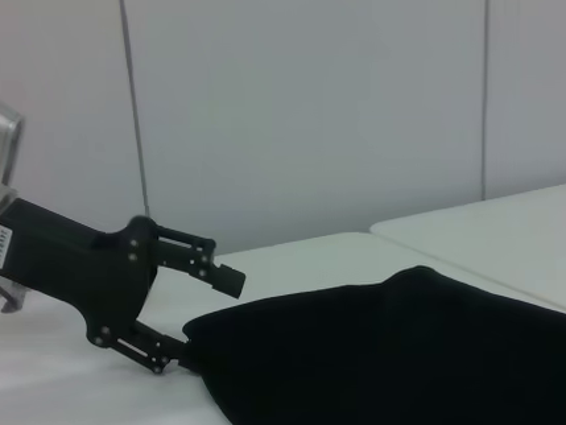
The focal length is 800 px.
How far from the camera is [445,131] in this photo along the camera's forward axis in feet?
3.007

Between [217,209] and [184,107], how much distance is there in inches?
4.38

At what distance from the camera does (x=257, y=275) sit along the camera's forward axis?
71.9 centimetres

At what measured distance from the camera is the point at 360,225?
0.905m

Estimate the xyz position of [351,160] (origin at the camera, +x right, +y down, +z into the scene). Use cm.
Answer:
(7.6, -5.7, 88.4)

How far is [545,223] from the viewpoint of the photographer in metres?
0.820

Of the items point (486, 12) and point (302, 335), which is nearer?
point (302, 335)

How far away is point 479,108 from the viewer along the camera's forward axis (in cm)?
92.6

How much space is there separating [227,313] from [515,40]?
1.694 feet

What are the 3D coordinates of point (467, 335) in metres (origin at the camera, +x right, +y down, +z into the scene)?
(0.126, 0.084, 0.543)

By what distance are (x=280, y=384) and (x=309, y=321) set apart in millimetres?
102

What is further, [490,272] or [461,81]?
[461,81]

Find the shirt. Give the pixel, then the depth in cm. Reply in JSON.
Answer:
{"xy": [445, 407], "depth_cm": 44.9}

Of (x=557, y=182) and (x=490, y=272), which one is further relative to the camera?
(x=557, y=182)

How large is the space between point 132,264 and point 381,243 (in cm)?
36.7

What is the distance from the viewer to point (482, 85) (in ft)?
3.021

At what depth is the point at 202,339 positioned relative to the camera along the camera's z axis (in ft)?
1.823

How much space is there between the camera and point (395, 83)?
2.893 ft
